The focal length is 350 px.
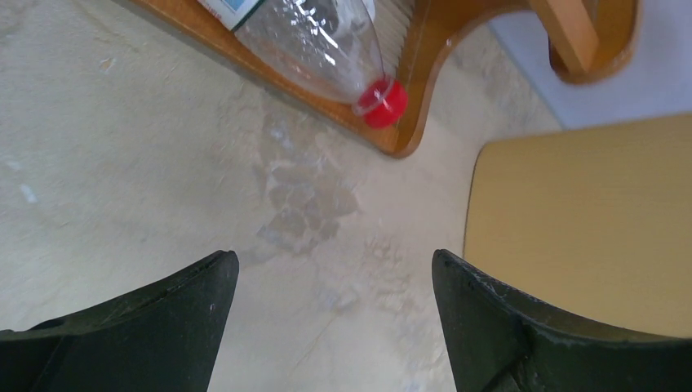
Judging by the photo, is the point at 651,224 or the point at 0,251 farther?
the point at 651,224

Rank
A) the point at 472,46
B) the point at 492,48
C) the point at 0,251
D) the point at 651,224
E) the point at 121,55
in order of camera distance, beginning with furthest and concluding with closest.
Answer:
1. the point at 492,48
2. the point at 472,46
3. the point at 651,224
4. the point at 121,55
5. the point at 0,251

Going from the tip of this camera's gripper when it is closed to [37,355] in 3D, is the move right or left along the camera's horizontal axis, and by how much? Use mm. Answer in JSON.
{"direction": "left", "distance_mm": 41}

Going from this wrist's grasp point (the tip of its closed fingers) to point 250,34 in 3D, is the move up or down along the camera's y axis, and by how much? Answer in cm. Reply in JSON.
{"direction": "up", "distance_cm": 10.6}

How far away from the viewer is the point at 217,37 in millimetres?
193

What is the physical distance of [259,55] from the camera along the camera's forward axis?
0.618 ft

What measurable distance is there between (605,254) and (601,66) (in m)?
0.172

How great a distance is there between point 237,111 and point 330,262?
0.133m

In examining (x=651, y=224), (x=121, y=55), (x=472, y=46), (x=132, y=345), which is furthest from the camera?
(x=472, y=46)

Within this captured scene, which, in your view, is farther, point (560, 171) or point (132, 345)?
point (560, 171)

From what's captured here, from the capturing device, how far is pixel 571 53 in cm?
18.2

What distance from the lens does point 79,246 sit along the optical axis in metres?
0.177

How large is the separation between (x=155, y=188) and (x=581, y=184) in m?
0.339

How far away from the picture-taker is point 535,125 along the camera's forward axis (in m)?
0.519

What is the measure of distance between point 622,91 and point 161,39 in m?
0.599

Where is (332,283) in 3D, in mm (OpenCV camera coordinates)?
(-15, 68, 284)

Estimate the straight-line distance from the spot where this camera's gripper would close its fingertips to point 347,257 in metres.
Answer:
0.147

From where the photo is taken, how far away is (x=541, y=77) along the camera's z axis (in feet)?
1.690

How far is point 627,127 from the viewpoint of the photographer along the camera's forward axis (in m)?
0.306

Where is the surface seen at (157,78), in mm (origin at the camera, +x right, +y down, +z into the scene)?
(-108, -68, 196)

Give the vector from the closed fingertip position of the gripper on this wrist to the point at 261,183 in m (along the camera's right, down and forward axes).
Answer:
(-0.054, -0.035, 0.092)

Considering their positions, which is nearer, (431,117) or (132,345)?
(132,345)

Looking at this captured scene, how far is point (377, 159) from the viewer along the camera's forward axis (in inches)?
12.18

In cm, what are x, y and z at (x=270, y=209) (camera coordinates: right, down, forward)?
(-5.6, 0.7, 24.5)

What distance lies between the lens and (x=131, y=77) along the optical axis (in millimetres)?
188

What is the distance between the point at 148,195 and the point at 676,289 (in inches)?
14.30

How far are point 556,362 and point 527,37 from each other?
49.8cm
